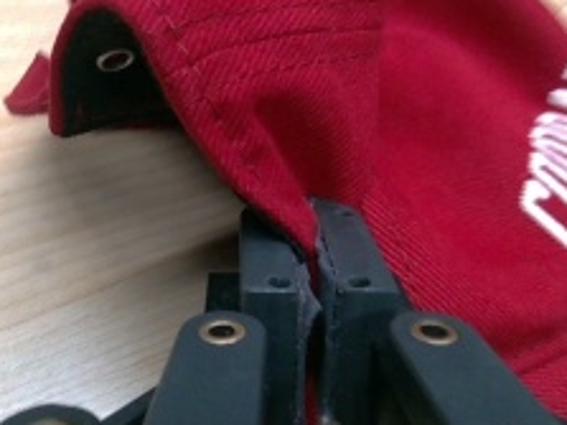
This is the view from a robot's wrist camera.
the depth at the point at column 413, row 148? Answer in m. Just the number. 0.185
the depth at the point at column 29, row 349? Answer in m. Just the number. 0.147
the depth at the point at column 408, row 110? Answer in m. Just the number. 0.191
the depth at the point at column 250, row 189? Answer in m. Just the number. 0.096
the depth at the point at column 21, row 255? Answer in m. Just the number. 0.161
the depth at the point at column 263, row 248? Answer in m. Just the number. 0.092
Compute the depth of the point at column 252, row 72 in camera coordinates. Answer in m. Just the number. 0.094
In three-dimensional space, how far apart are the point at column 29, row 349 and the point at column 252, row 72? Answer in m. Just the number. 0.104
